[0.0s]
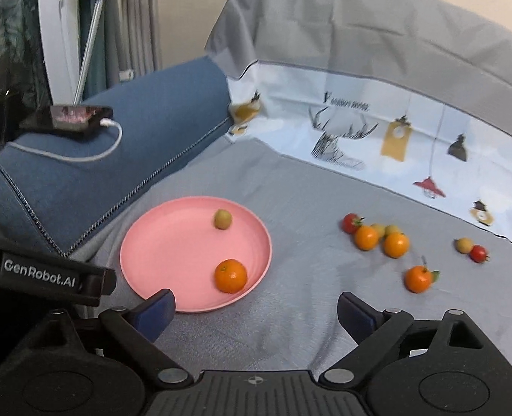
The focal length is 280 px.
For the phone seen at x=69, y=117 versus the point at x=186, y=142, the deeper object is the point at x=186, y=142.
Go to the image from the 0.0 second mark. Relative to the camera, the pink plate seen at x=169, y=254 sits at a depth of 36 centimeters.
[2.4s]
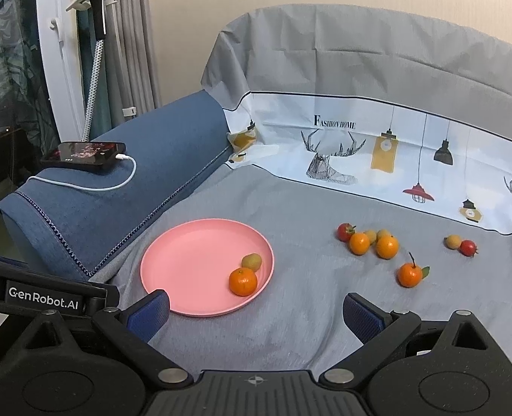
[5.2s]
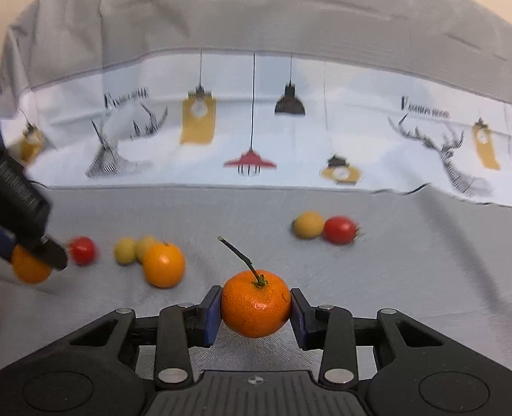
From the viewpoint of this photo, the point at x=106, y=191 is 37 centimeters away.
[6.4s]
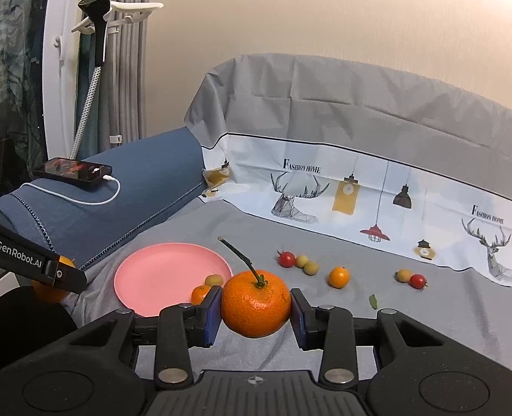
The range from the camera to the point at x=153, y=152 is 64 centimeters.
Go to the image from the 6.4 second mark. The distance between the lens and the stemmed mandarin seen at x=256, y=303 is 12 centimeters.
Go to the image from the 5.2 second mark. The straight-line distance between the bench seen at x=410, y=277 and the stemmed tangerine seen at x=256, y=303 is 19 centimeters.
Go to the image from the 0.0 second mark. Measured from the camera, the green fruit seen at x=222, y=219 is 40 centimeters away.
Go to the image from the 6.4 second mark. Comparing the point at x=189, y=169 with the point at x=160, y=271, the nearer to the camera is the point at x=160, y=271.
